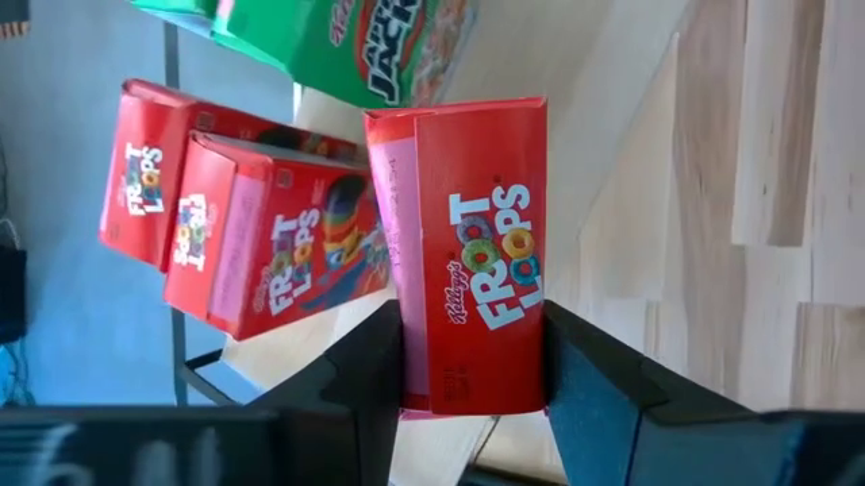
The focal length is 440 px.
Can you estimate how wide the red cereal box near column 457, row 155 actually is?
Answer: roughly 0.031 metres
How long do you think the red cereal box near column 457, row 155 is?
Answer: roughly 0.064 metres
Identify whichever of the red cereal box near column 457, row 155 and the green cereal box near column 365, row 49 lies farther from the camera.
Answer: the green cereal box
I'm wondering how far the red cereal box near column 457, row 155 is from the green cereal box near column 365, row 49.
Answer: roughly 0.110 metres
